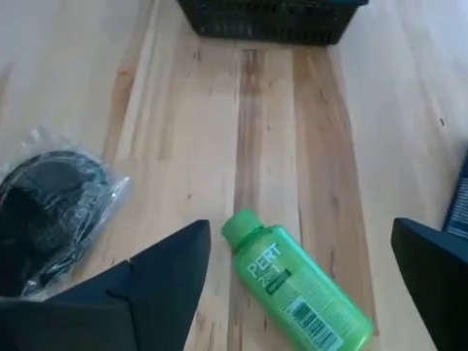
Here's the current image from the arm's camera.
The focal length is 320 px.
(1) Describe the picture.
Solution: A green bottle lies on a wooden surface near dark gripper fingers, with a black item in clear plastic to the left and a black container at the top.
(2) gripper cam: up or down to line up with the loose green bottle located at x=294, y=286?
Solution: down
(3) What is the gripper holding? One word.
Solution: Nothing
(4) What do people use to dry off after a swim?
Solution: A towel
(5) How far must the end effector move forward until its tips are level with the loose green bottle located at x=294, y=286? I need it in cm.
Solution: 3.9 centimeters
